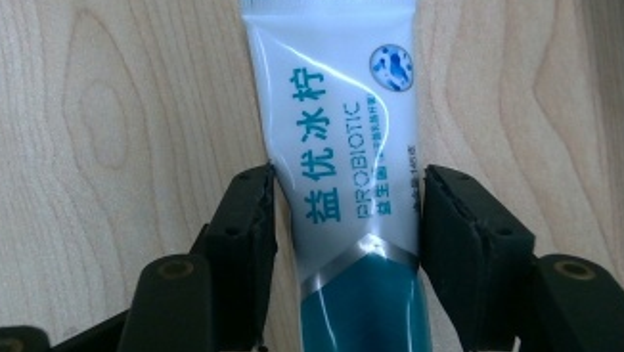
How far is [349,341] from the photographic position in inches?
3.22

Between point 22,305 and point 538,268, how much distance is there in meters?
0.129

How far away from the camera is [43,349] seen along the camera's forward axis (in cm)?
5.5

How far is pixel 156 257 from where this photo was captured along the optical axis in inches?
4.57

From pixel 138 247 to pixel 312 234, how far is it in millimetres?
55

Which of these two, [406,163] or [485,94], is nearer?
[406,163]

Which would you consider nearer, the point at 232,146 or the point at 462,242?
the point at 462,242

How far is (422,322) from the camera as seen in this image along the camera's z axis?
3.29 inches

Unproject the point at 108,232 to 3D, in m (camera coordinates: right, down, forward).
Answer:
(-0.057, 0.016, 0.116)

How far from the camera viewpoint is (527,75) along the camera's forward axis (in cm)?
11.4

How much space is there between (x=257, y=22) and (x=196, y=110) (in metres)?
0.030

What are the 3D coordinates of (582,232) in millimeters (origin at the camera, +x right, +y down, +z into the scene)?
(76, 16, 116)

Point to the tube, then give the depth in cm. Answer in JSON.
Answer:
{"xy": [341, 123], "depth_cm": 9.9}

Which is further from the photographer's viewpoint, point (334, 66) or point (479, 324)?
point (334, 66)

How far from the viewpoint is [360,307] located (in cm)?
8.2

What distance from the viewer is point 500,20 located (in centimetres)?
11.4

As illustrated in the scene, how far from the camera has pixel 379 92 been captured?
0.327ft

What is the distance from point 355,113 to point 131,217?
0.068m
